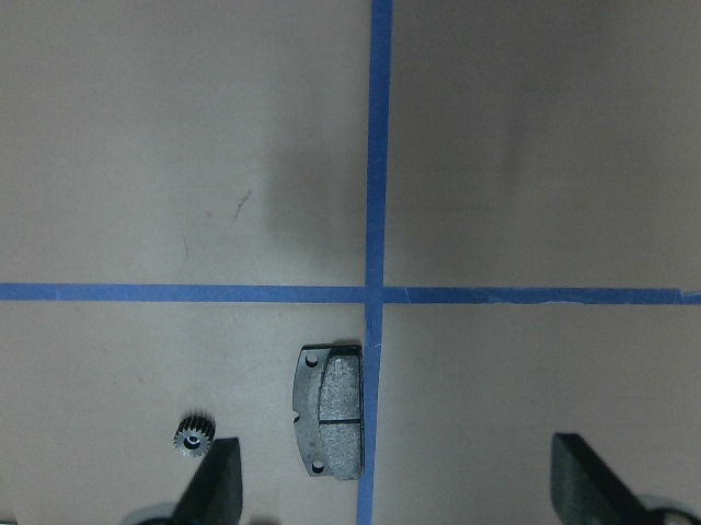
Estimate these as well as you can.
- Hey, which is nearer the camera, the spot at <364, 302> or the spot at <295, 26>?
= spot at <295, 26>
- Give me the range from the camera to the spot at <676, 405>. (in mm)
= 317
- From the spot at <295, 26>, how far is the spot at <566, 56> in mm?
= 132
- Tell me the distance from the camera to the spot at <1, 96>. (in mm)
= 243
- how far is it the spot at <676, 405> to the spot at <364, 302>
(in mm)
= 210
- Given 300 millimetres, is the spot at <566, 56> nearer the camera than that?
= Yep
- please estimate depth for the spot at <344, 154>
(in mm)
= 259
